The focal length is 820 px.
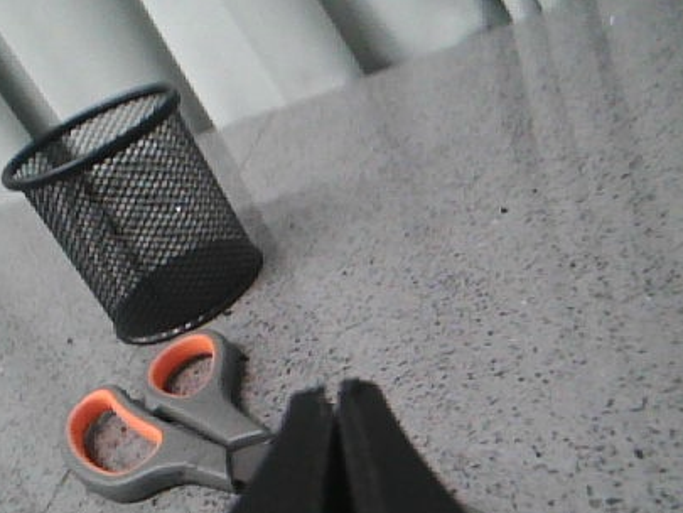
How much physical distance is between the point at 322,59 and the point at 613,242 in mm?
363

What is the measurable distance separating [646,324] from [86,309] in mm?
314

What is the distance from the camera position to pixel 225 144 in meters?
0.617

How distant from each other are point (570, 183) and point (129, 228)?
7.69 inches

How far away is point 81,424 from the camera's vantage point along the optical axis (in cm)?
34.5

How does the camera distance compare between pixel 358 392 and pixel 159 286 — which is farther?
pixel 159 286

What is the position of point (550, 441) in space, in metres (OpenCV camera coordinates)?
(0.060, 0.053, 0.240)

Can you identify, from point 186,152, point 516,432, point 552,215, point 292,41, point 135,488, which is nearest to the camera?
point 516,432

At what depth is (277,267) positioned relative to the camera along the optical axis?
409 mm

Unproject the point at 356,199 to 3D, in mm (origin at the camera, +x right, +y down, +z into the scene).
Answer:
(8, -30, 436)

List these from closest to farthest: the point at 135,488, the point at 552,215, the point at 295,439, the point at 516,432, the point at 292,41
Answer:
the point at 295,439
the point at 516,432
the point at 135,488
the point at 552,215
the point at 292,41

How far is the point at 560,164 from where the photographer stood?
372 mm

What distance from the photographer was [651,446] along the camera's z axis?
22.4 cm

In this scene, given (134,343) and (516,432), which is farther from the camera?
(134,343)

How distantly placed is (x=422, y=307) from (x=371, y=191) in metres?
0.126

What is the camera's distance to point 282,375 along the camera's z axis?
1.075ft

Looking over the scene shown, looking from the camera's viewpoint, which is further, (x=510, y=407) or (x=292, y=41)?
(x=292, y=41)

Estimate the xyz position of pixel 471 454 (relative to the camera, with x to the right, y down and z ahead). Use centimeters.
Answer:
(3.9, 5.9, 24.9)

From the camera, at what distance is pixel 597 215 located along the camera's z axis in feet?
1.067

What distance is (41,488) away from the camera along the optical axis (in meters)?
0.334

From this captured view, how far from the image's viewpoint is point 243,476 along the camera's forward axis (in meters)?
0.277

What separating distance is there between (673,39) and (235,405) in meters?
0.298

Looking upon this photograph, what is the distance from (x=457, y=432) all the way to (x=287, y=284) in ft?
0.490
